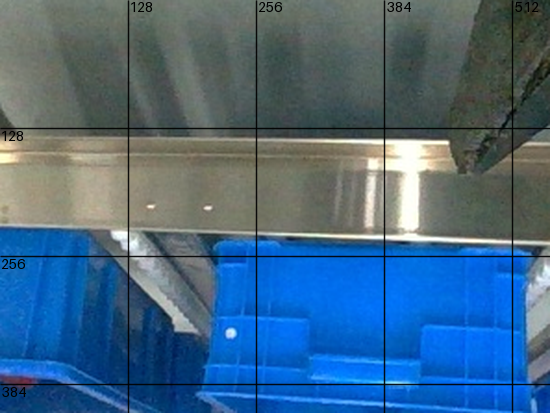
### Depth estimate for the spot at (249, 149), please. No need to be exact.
737 millimeters.

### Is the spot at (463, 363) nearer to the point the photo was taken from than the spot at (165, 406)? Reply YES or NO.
YES.

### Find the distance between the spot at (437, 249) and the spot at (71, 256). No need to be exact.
382 millimeters.

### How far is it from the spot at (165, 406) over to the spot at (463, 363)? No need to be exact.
531 millimeters.

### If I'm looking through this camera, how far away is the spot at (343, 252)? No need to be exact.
771 millimeters.

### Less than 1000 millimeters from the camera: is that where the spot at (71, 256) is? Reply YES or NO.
YES.

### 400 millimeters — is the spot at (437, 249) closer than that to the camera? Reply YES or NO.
NO.

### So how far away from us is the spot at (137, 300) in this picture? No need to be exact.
965 millimeters.

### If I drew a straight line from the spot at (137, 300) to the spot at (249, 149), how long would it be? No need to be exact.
330 millimeters.

